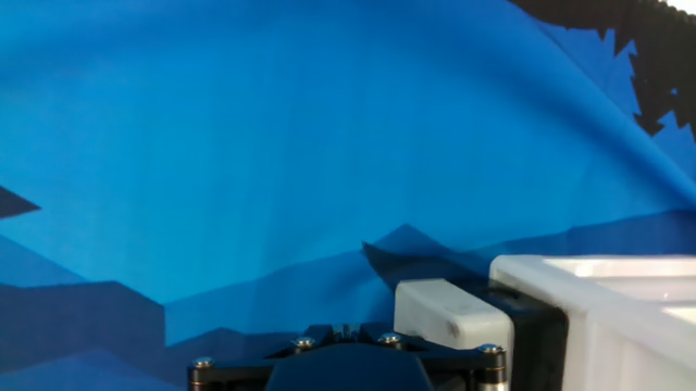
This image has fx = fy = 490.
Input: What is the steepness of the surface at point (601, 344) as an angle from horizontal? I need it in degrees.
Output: 53
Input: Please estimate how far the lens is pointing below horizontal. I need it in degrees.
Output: 77
